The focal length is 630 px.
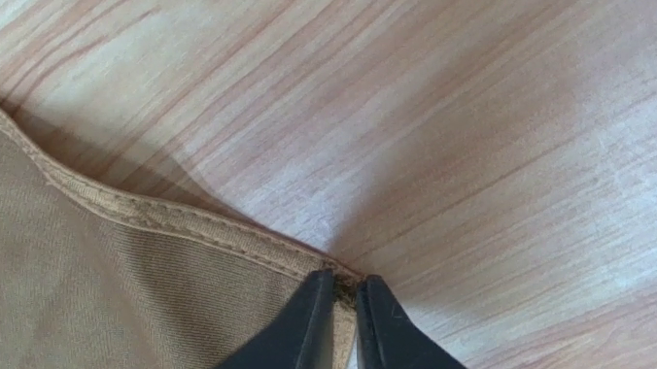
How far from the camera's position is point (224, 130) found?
0.484 feet

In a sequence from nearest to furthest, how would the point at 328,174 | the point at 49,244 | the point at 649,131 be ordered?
the point at 649,131 < the point at 328,174 < the point at 49,244

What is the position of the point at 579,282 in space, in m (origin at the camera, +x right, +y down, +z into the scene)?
(0.056, 0.022, 0.136)

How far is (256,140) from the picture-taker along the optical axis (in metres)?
0.146

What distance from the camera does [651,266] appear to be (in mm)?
131

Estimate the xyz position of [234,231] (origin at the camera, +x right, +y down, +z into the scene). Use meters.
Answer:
(-0.023, 0.012, 0.154)

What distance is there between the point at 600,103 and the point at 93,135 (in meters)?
0.117

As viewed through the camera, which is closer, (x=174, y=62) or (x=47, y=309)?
(x=174, y=62)

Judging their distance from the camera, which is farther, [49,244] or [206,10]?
[49,244]

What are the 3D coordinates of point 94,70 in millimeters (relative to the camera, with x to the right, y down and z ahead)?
(-55, -27, 151)

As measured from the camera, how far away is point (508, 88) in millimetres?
128

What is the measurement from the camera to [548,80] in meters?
0.126

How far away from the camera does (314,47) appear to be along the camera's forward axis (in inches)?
5.35

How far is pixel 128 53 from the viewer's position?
0.148 meters

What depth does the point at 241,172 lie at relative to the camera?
149mm

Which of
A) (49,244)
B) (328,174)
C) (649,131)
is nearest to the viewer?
(649,131)

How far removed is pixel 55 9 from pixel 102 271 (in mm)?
67

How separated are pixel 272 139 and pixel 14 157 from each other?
72 millimetres

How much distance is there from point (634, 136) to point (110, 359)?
0.148m

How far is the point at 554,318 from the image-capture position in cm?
14.0

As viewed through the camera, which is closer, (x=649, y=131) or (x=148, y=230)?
(x=649, y=131)

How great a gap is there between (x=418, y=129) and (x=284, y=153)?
31mm

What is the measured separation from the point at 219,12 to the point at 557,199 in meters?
0.084
